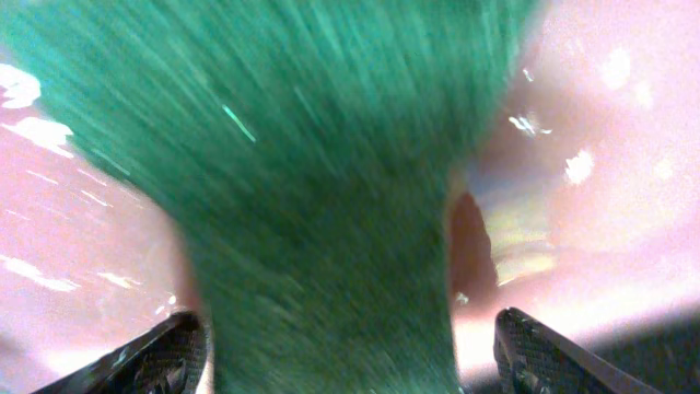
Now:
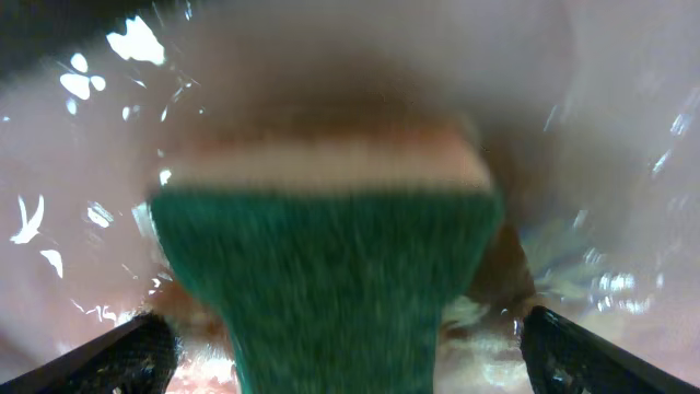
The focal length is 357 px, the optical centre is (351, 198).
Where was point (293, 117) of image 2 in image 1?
out of view
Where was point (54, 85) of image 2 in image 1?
out of view
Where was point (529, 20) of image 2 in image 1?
out of view
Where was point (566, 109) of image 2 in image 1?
out of view
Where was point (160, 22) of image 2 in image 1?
out of view
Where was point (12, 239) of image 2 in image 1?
out of view
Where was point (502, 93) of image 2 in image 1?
out of view
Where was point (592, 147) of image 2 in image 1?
out of view
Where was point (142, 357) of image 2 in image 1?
on the gripper
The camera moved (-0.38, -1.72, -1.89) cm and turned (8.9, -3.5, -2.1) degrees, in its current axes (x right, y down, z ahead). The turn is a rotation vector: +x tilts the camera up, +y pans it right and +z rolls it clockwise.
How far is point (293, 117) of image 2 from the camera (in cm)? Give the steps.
Same point in image 1: out of view, so can't triangulate
Depth by eye ≈ 6.8 cm
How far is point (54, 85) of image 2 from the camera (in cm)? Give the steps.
Same point in image 1: out of view, so can't triangulate
Depth by eye ≈ 6.6 cm
